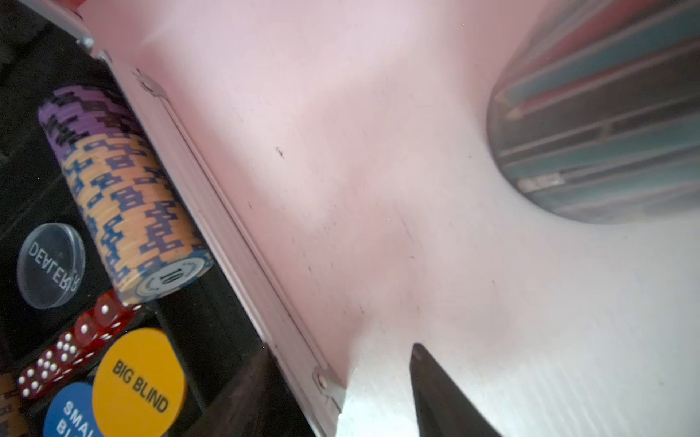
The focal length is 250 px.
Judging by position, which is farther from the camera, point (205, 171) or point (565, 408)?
point (205, 171)

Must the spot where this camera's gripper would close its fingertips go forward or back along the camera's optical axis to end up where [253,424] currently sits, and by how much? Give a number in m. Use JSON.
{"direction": "back", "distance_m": 0.024}

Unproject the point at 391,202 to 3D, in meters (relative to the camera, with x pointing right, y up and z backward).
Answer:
(0.027, 0.008, -0.126)

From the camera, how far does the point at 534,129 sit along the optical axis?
8.7 cm

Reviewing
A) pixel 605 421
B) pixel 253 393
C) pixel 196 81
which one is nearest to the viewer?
pixel 253 393

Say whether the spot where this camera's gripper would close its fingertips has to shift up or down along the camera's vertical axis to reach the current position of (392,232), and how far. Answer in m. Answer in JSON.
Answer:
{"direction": "up", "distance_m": 0.044}

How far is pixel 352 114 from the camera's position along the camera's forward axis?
135mm

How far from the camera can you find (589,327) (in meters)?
0.104

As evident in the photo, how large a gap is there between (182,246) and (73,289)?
0.119 m

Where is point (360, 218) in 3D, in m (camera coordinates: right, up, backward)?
(0.011, 0.000, -0.129)

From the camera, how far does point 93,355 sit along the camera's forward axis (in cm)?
13.7

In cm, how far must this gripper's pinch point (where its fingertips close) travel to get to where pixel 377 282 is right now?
3.9

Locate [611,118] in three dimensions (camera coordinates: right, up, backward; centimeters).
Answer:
(7.2, 2.4, -6.4)

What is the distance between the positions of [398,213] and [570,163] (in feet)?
0.215

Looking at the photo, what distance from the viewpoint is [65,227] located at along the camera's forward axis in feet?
0.513

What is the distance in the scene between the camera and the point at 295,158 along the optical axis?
0.139 m

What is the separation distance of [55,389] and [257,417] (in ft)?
0.521

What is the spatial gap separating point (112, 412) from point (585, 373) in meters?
0.222

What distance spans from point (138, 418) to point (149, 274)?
84mm

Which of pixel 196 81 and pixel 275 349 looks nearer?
pixel 275 349

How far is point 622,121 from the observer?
0.062 meters

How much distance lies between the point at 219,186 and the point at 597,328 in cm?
19.4

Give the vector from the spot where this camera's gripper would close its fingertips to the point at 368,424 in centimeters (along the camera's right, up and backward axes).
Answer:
(1.3, -4.2, -2.2)

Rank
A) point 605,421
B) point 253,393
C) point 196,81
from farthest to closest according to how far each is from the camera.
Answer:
point 196,81, point 605,421, point 253,393

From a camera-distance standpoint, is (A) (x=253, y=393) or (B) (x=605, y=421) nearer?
(A) (x=253, y=393)

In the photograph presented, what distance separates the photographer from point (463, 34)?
0.416 feet

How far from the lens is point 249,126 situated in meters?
0.147
